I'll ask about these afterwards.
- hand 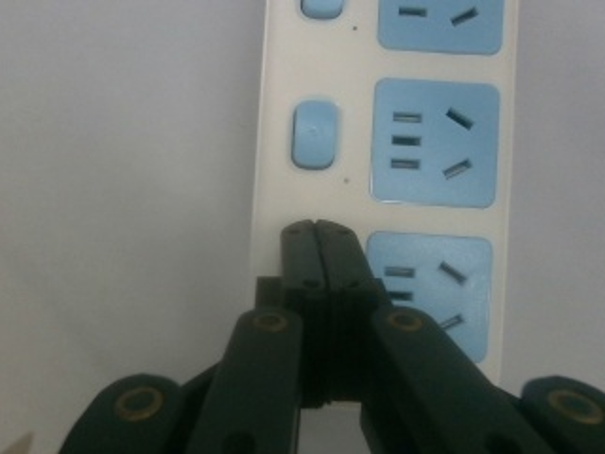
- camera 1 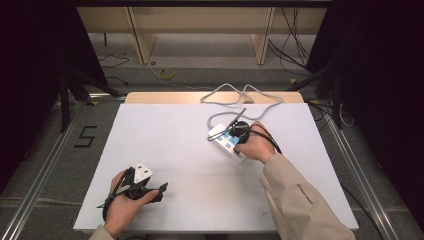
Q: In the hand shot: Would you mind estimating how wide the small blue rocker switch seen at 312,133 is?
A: 0.012 meters
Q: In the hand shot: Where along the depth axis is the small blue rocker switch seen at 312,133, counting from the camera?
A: 0.113 meters
